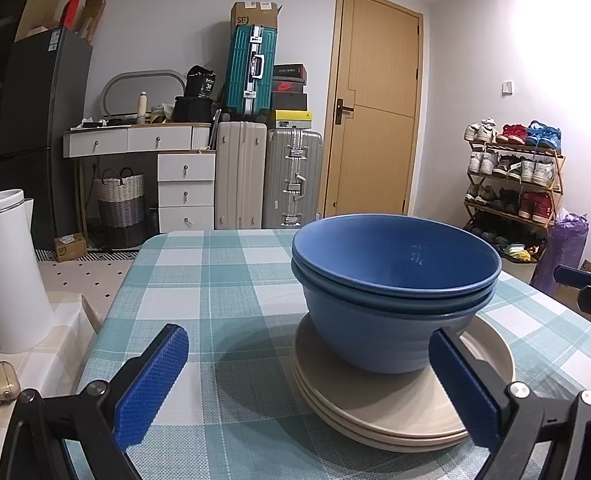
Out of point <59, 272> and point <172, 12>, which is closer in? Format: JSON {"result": "point <59, 272>"}
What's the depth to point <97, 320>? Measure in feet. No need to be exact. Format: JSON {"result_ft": 2}
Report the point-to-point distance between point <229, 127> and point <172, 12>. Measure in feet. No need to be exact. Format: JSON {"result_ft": 5}
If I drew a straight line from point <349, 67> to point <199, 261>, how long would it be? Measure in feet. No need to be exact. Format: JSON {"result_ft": 9}
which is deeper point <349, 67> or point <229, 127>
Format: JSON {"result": "point <349, 67>"}
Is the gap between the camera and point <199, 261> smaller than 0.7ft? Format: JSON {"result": false}
